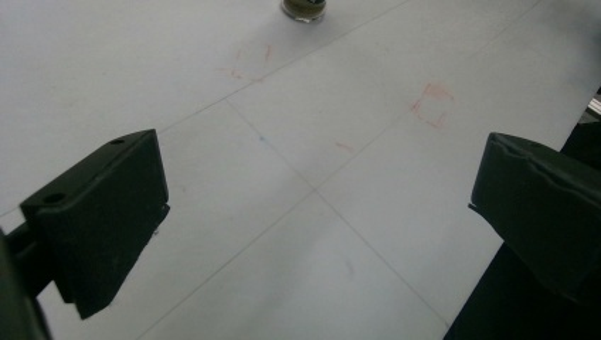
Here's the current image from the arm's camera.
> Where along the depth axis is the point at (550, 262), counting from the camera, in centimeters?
6.7 cm.
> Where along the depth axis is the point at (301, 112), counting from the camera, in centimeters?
22.4 cm.
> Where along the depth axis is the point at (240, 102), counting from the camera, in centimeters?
21.8 cm.
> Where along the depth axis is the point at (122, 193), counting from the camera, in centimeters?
6.9 cm.
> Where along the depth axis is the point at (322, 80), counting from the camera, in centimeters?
24.4 cm.
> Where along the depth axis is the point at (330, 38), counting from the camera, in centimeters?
27.1 cm.
